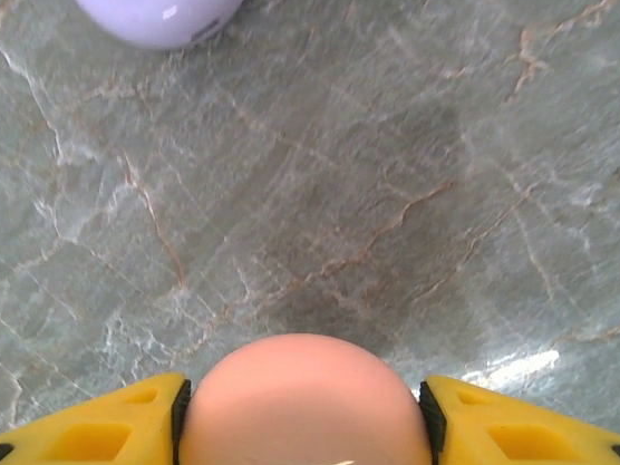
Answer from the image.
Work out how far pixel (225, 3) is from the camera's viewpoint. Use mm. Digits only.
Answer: 100
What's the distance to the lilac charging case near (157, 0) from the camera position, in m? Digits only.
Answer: 0.098
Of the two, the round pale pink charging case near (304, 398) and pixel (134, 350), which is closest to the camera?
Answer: round pale pink charging case near (304, 398)
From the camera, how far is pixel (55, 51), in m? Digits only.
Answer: 0.125
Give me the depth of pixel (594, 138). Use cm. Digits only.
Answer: 10.2
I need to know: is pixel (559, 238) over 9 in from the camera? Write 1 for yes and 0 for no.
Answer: 0
